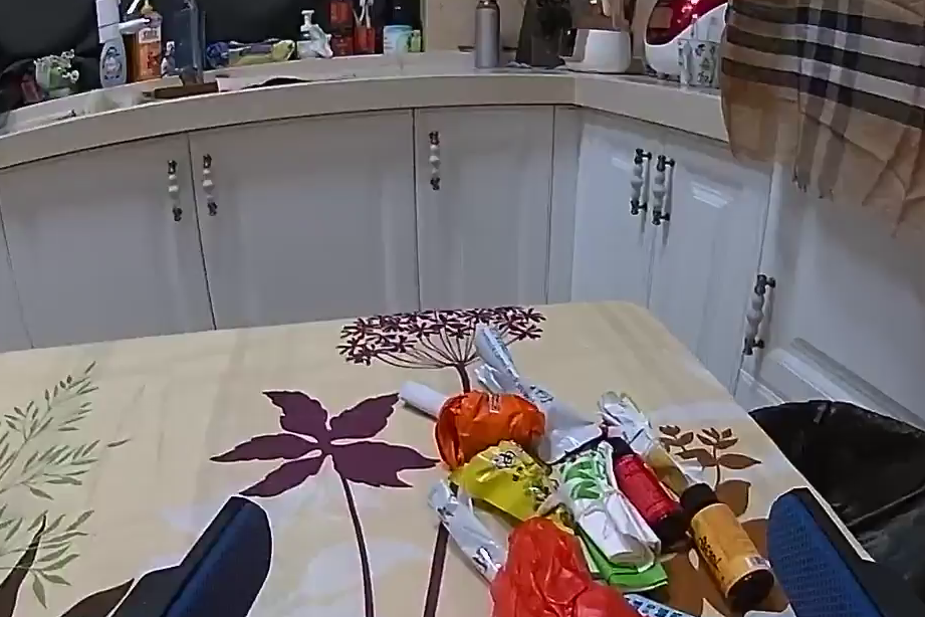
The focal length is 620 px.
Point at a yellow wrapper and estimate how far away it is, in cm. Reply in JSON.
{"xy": [508, 476], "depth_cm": 31.0}
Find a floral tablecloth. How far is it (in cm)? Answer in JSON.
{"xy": [7, 461], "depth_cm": 30.9}
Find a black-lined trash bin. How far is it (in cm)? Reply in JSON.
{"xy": [891, 490], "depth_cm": 49.3}
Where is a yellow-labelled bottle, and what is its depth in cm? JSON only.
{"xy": [724, 546], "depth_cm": 26.2}
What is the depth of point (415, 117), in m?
1.131
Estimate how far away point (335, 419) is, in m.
0.388
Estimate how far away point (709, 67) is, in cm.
103.0
